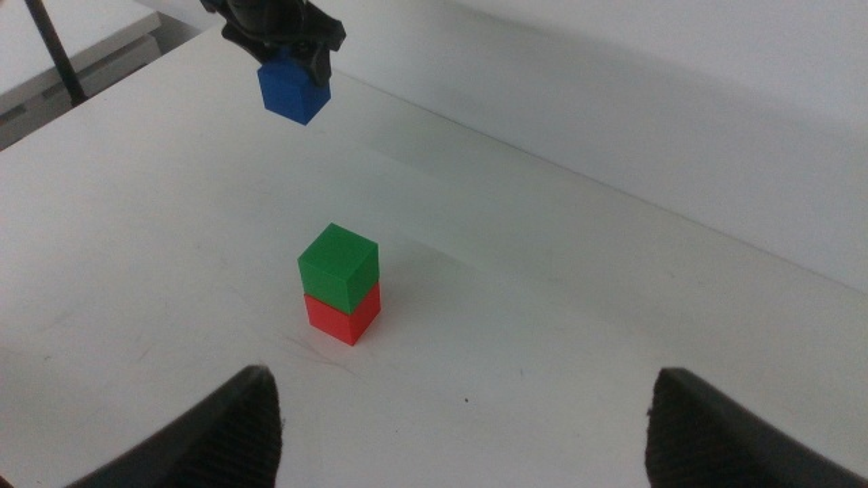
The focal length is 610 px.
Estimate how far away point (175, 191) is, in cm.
70.1
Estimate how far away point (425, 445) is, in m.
0.528
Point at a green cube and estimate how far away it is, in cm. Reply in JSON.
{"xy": [339, 263], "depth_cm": 51.8}
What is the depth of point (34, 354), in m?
0.568
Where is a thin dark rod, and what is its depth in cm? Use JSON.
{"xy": [68, 76], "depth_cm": 78.6}
